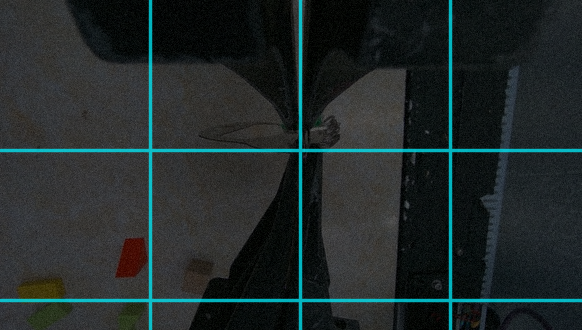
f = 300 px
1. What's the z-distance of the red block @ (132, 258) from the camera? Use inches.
14.6 inches
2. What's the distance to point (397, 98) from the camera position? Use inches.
14.0 inches
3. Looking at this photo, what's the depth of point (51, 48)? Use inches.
13.0 inches
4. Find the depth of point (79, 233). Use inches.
15.0 inches
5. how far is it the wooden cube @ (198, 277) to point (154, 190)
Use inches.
4.8 inches
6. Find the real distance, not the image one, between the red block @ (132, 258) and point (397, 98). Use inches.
15.0 inches
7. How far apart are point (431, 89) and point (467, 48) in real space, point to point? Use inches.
14.1 inches
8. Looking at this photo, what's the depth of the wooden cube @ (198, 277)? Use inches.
14.4 inches
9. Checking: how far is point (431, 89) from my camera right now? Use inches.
13.8 inches
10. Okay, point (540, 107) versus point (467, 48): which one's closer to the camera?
point (467, 48)
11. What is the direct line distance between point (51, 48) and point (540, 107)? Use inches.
22.8 inches
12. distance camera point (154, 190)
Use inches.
14.6 inches
